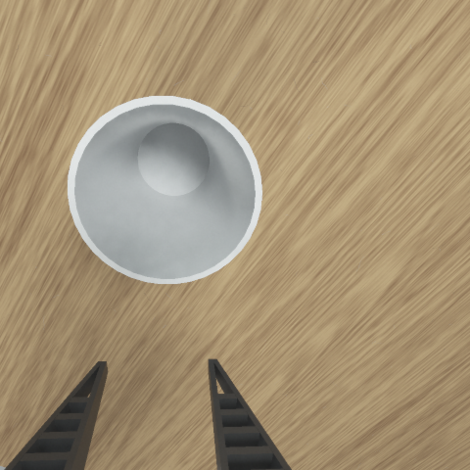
- the point at (219, 94) sideways distance from gripper: Right by 3.8 centimeters.
- fingers to the cup forward along the gripper's pointing direction: 14.5 centimeters.
- lateral correction for the point at (450, 280): Right.
- end effector tip to the point at (126, 412) distance: 27.3 centimeters.
- forward reach from the fingertips to the point at (450, 280): 14.6 centimeters.
- end effector to the point at (219, 94) axial: 14.8 centimeters.
